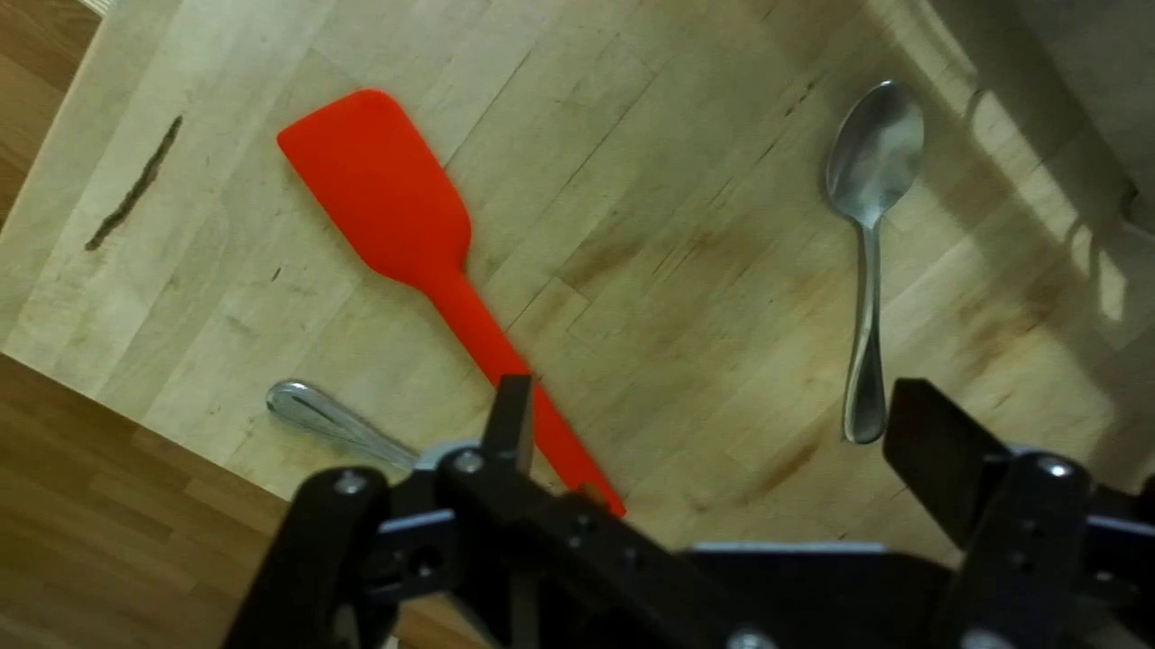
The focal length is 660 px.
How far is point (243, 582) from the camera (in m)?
1.604
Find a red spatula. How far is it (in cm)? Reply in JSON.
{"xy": [358, 154], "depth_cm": 28.7}
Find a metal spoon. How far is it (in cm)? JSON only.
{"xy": [299, 402], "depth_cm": 34.0}
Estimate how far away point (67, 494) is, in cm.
147.2
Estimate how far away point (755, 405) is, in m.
0.357
